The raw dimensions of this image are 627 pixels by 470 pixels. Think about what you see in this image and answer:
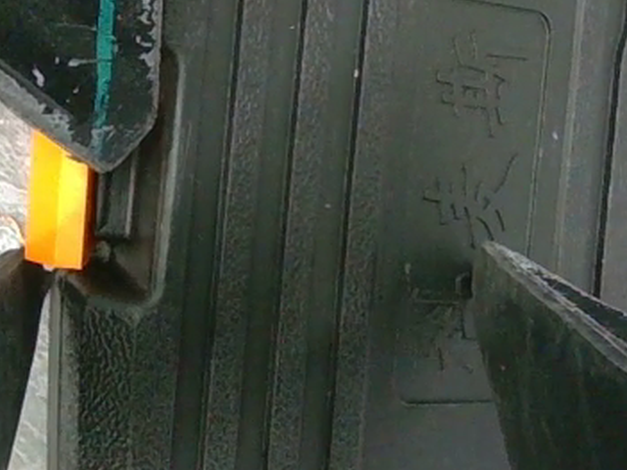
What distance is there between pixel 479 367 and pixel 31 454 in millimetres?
112

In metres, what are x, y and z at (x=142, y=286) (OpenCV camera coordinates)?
(-0.030, 0.009, 0.133)

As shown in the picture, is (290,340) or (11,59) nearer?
(11,59)

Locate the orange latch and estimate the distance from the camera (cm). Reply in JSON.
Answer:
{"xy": [56, 204], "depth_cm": 13.1}

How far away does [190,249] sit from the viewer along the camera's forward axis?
13.3cm

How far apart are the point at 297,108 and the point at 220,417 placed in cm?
5.6

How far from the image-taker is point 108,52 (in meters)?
0.106

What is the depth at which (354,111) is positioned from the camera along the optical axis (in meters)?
0.140

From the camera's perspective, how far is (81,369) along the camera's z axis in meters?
0.133

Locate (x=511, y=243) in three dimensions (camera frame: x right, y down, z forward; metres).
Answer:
(0.039, 0.001, 0.156)

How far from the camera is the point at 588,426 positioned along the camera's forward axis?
0.101m

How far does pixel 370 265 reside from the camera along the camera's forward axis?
145mm

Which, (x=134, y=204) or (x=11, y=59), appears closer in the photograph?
(x=11, y=59)

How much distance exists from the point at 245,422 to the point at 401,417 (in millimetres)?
31

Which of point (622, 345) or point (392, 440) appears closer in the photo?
point (622, 345)

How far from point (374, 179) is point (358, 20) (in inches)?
1.14

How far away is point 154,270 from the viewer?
132 mm

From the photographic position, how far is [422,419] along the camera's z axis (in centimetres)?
15.3

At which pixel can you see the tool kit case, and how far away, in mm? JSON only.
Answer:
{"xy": [313, 281], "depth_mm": 141}
